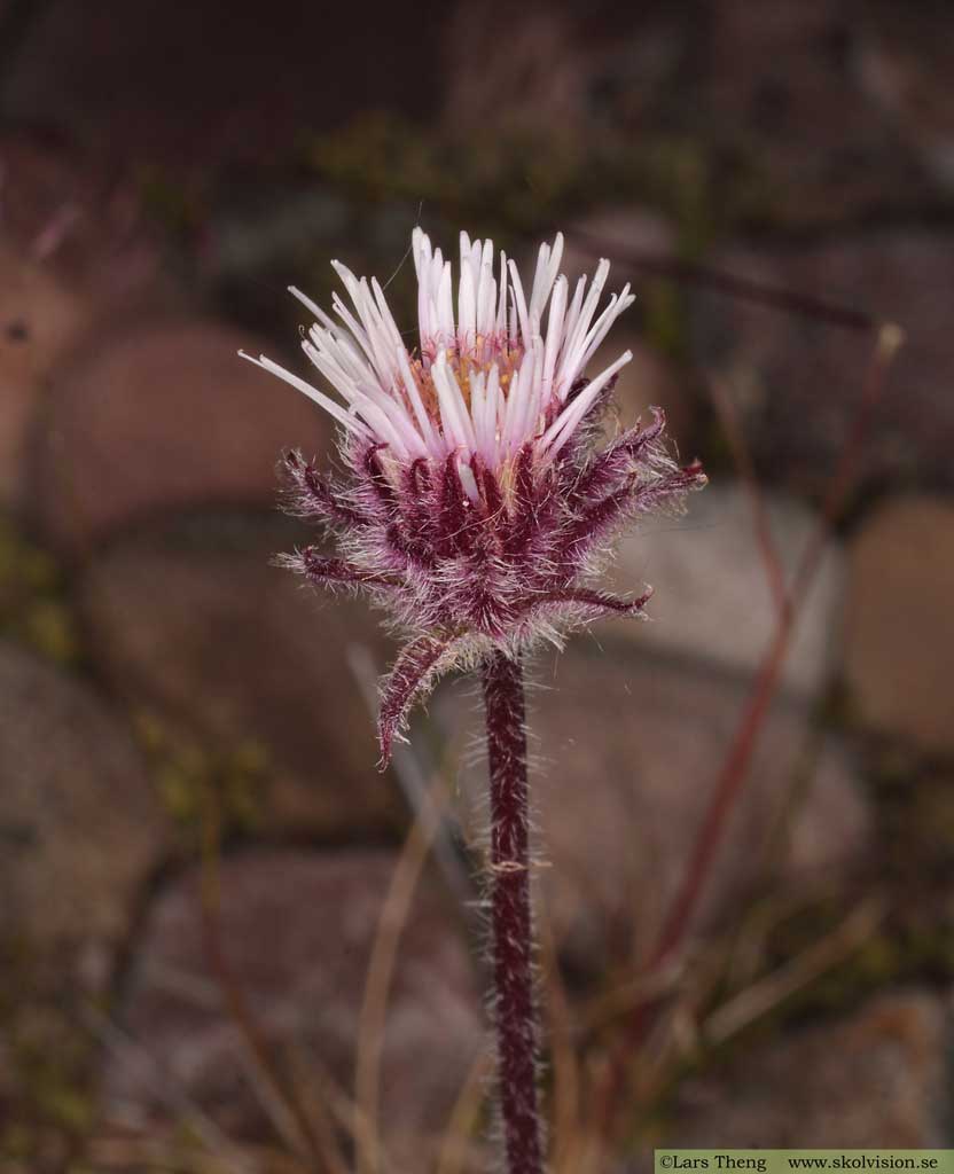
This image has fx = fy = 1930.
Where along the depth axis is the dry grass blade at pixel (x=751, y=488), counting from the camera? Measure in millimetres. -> 122
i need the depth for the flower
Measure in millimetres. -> 83
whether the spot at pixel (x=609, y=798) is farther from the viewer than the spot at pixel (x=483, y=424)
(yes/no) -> Yes
